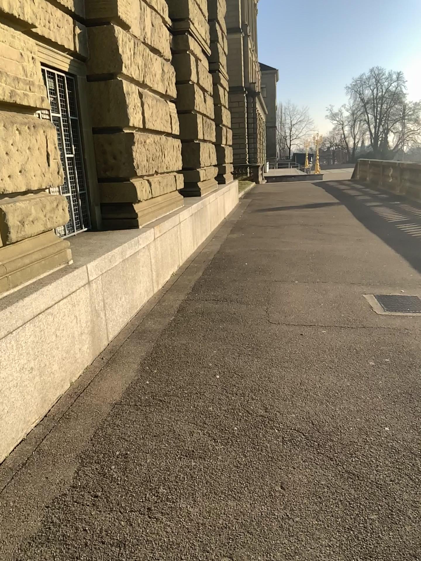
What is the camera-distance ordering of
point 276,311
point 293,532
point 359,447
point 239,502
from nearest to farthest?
point 293,532, point 239,502, point 359,447, point 276,311

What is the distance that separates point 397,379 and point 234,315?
64.2 inches

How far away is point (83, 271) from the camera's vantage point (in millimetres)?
3201

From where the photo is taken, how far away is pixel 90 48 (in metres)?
4.67

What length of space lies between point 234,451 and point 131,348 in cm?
151

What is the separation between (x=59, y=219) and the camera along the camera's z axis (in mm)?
3145

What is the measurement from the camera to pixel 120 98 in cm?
486

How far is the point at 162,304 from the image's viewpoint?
460 cm

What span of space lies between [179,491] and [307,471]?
613mm

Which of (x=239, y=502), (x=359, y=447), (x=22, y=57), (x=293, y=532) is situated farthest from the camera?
(x=22, y=57)

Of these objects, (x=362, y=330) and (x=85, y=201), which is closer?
(x=362, y=330)

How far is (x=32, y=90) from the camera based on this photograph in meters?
2.87

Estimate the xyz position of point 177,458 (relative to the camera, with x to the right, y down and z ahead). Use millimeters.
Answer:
(-160, 922, 2336)

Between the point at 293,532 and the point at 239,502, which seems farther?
the point at 239,502

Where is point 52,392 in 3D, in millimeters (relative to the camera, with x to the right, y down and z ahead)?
(-953, 717, 2830)

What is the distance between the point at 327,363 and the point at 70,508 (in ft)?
6.49

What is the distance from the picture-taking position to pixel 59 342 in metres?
2.90

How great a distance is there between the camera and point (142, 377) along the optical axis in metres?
3.19

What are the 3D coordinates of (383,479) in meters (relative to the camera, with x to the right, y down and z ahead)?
(0.80, 0.95, 2.15)

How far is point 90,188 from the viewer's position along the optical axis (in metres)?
4.89

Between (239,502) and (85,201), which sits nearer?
(239,502)

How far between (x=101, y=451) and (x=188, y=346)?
139cm

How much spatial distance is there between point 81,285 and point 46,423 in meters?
0.95
